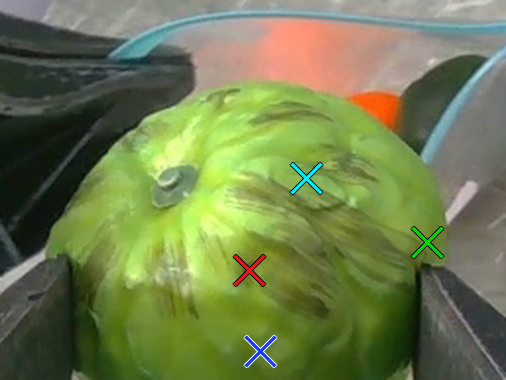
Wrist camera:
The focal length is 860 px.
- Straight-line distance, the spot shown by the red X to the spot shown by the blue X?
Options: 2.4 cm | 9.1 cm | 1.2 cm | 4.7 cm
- 1.2 cm
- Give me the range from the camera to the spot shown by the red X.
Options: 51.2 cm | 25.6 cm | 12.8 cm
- 12.8 cm
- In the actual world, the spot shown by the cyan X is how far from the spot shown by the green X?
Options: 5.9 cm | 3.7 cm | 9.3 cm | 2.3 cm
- 2.3 cm
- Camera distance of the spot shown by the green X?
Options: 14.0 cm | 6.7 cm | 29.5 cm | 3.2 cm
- 14.0 cm
